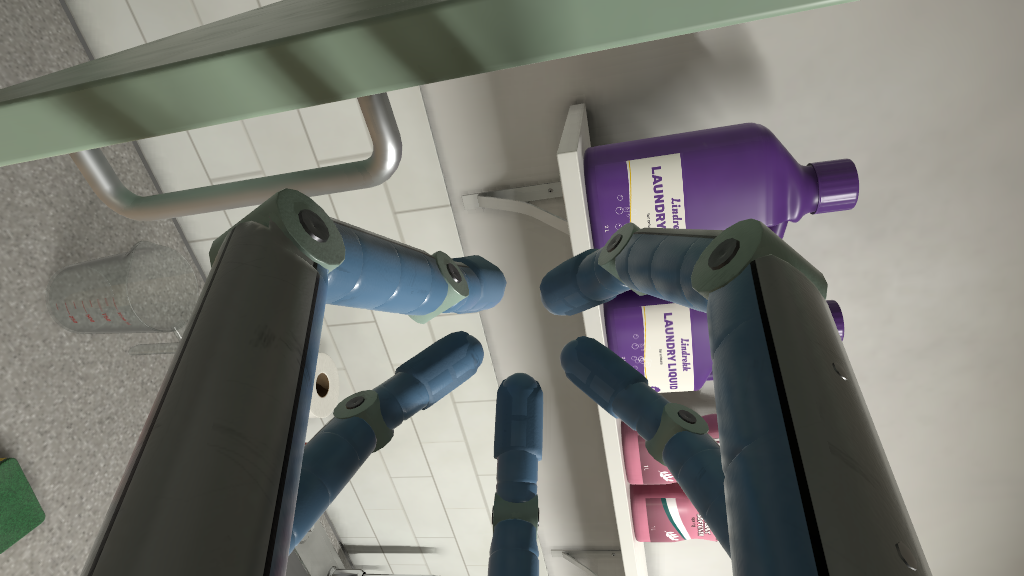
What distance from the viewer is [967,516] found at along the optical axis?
1.055 meters

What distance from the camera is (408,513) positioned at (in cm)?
128.5

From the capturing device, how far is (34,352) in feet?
2.414

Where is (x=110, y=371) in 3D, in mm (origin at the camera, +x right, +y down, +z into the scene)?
(-599, 125, 837)

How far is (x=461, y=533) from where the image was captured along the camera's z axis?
50.87 inches

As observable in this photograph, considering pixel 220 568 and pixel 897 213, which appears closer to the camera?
pixel 220 568

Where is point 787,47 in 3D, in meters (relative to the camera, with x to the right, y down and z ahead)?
(0.353, -0.309, 0.719)

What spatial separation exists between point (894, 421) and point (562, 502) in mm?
643

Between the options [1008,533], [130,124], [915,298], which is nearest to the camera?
[130,124]

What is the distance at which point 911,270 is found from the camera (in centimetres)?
83.9

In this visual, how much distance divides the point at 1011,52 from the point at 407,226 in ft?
2.751

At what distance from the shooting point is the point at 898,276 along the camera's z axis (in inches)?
33.31

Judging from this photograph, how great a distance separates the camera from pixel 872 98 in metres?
0.734

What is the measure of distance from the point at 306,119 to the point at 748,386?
904mm

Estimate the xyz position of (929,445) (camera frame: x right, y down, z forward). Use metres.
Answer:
(0.736, 0.278, 0.989)

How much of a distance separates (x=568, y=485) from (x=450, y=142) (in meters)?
0.742

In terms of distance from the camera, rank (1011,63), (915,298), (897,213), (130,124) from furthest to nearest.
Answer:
(915,298), (897,213), (1011,63), (130,124)

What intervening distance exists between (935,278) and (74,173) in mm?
1278

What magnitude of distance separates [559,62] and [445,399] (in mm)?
650

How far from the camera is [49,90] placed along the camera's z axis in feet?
0.530

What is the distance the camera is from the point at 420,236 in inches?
36.45

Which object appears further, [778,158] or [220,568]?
[778,158]

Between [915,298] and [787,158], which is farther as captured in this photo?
[915,298]
